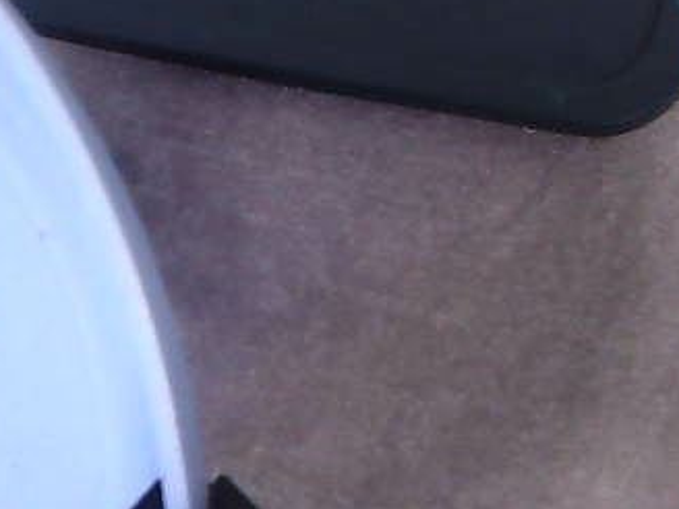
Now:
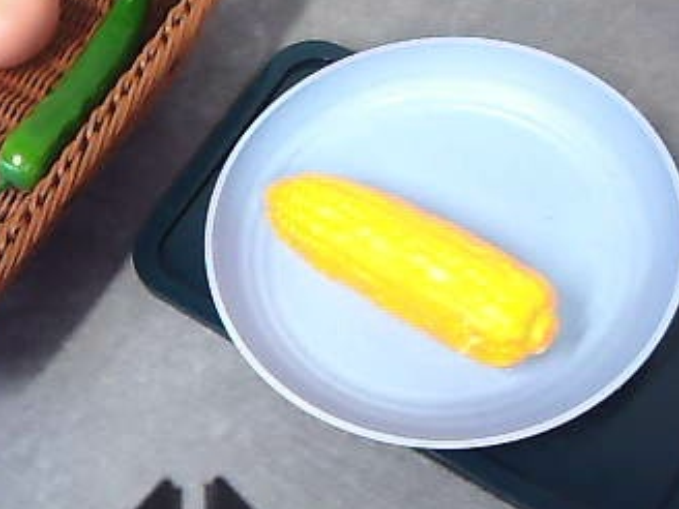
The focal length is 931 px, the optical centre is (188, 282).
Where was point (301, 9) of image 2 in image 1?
out of view
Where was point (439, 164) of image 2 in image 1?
out of view
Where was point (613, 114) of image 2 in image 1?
out of view
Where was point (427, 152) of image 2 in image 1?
out of view
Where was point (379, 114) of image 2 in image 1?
out of view
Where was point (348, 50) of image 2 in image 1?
out of view
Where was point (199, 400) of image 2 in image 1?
hidden
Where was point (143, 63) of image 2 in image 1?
out of view
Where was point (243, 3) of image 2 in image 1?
out of view
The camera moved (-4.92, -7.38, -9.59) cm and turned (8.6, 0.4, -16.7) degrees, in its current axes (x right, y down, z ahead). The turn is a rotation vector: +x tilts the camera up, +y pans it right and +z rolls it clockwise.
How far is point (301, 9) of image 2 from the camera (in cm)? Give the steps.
Match in image 1: out of view, so can't triangulate
Estimated depth ≈ 51.2 cm
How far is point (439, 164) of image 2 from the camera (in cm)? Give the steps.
Match in image 1: out of view, so can't triangulate
Estimated depth ≈ 43.9 cm
